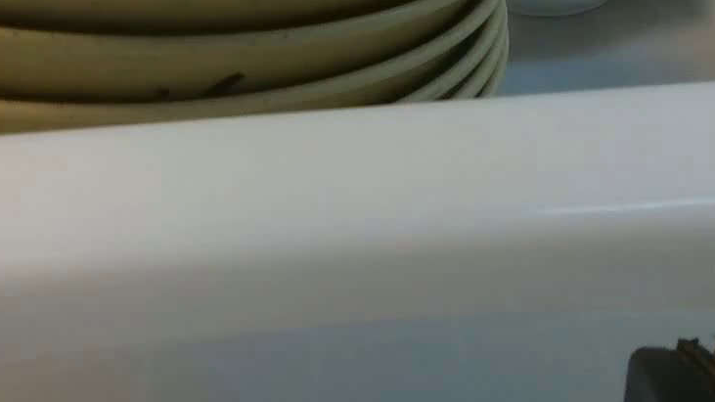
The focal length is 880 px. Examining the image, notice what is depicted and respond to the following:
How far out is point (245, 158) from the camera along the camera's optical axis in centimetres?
13.6

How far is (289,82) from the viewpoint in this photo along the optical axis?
0.18m

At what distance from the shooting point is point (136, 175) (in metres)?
0.14

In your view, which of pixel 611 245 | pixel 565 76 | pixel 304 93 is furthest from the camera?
pixel 565 76

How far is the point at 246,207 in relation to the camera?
0.13 m

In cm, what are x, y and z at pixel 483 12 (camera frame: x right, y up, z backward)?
(3.1, 4.6, -21.3)

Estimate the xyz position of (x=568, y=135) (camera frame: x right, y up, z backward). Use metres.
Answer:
(0.032, 0.010, -0.135)

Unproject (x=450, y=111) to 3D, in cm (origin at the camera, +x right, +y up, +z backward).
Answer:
(1.5, 1.4, -14.0)

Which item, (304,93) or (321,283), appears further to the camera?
(304,93)

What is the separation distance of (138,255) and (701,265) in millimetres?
81

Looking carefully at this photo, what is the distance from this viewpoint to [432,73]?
0.21 metres

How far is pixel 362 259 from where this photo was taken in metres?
0.13

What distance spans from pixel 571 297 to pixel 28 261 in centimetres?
7.9

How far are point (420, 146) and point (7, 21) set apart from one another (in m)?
0.08

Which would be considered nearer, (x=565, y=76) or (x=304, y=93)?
(x=304, y=93)

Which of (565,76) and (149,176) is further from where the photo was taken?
(565,76)

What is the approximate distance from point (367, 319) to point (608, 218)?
0.125 ft

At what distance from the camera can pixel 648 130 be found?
5.27 inches

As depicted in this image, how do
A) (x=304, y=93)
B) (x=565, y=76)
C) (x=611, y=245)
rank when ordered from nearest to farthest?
(x=611, y=245) → (x=304, y=93) → (x=565, y=76)

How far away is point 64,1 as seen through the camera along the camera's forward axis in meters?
0.16

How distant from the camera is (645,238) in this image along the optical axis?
126 mm

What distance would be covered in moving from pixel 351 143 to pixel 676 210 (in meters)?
0.05

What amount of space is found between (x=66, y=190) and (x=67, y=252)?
0.01 metres
